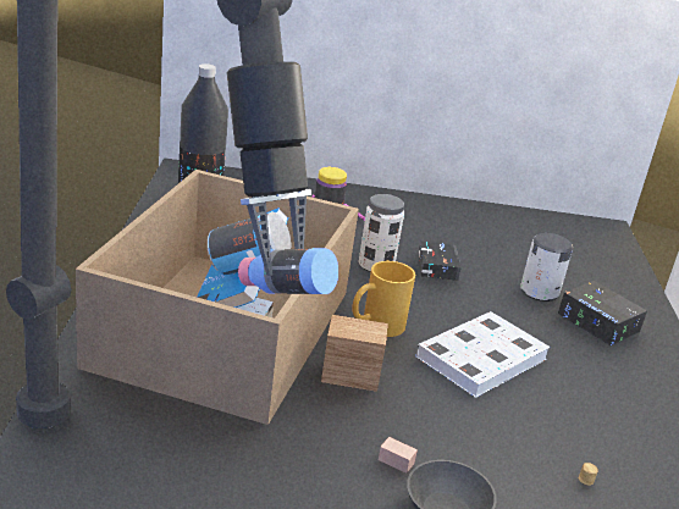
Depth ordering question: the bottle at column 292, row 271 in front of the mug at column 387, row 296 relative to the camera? yes
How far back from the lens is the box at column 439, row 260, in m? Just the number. 1.70
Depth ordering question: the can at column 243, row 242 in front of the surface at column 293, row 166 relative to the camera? no
